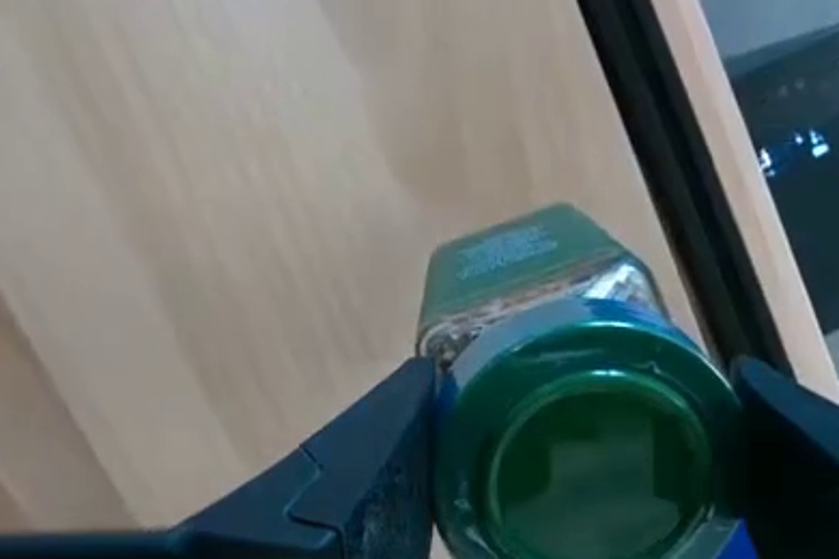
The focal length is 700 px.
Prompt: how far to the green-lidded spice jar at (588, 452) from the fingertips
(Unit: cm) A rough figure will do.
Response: 2

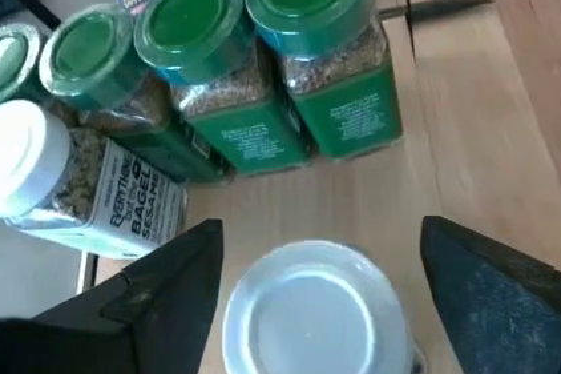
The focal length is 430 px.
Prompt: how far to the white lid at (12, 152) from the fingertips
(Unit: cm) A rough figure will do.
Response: 12

